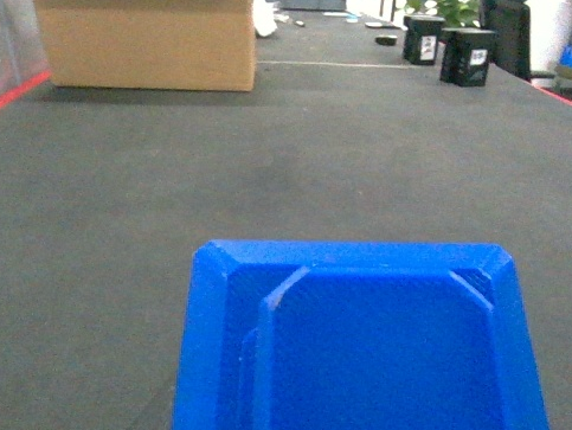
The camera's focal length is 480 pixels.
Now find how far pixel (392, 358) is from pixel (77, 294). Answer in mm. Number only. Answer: 456
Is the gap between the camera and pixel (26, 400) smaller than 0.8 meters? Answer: yes
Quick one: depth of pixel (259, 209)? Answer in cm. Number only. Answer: 62.7
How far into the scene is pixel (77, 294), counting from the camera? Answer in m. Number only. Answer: 0.461
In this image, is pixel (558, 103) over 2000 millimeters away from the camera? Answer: no
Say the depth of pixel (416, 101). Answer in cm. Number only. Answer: 114.3
